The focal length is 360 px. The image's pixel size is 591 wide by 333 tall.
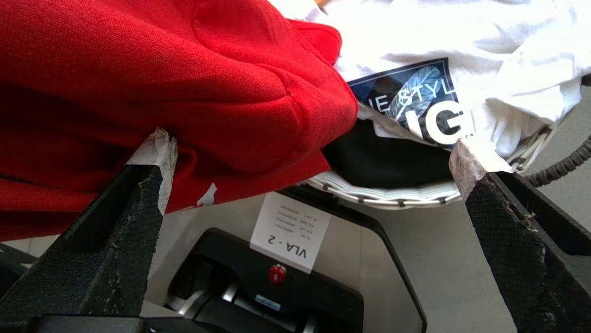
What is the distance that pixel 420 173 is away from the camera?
428 mm

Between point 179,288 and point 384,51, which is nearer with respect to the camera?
point 384,51

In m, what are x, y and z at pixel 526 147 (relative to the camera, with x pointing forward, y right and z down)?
(0.377, 0.242, -0.020)

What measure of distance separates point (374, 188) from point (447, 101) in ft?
0.432

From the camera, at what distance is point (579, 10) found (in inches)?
13.09

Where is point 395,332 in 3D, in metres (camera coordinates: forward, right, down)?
(0.525, 0.145, 0.240)

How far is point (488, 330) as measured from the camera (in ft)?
2.374

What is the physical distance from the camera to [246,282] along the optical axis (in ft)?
1.880

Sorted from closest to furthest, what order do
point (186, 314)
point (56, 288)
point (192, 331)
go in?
point (56, 288)
point (192, 331)
point (186, 314)

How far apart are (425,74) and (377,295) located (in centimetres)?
31.7

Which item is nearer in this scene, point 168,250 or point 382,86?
point 382,86

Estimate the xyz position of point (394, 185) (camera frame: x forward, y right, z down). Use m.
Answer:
(0.441, 0.121, 0.023)

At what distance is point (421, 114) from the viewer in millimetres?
390

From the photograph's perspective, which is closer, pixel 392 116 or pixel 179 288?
pixel 392 116

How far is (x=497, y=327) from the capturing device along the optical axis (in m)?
0.720

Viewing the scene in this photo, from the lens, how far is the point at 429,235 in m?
0.735

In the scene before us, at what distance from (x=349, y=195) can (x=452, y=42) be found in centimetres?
19.8

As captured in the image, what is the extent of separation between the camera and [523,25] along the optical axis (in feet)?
1.142

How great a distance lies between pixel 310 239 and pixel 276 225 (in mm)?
55

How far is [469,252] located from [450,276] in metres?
0.061

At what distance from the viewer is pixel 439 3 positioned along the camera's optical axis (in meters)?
0.387

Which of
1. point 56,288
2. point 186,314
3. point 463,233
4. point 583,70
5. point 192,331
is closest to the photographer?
point 56,288

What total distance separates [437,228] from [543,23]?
0.472 meters
